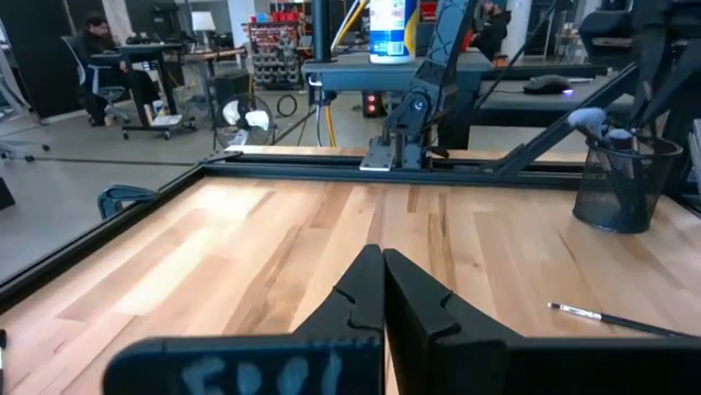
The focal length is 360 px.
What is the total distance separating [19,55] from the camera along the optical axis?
371.7cm

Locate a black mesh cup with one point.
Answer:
(616, 187)

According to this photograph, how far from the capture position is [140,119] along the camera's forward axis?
3854 millimetres

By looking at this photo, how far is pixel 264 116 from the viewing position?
3.07m

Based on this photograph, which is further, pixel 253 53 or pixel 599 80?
pixel 253 53

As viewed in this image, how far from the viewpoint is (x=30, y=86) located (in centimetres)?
383.7

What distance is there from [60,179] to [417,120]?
3.49 m

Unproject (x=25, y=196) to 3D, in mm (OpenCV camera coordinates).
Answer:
(-2446, -28, 2617)

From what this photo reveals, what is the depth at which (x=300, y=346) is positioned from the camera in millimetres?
36

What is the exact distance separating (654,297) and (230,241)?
438mm

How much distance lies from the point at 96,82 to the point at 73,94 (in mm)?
719

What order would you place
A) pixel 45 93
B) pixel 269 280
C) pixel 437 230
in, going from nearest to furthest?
pixel 269 280
pixel 437 230
pixel 45 93

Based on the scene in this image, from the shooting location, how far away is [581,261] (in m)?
0.37

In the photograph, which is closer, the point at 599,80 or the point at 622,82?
the point at 622,82

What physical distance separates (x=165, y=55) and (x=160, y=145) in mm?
1206

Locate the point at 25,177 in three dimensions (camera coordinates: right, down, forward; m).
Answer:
(-2.802, -0.200, 2.999)

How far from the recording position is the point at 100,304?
1.106 feet

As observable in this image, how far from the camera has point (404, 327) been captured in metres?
0.08
